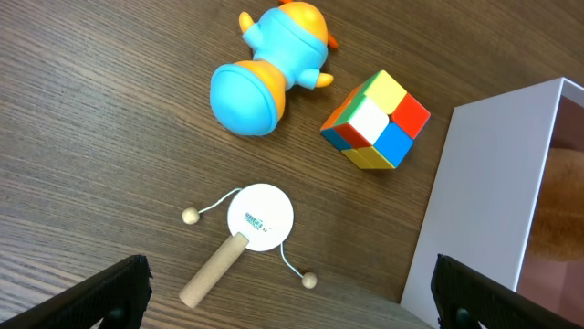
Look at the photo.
In this image, how far are the gripper's fingertips from the wooden stick at pixel (232, 248)? -> 12.5 cm
In this image, how far are the gripper's fingertips from the colour cube at pixel (371, 128)? -> 13.4 cm
In this image, how far are the gripper's fingertips from the white disc rattle at pixel (260, 213)? -> 12.8 cm
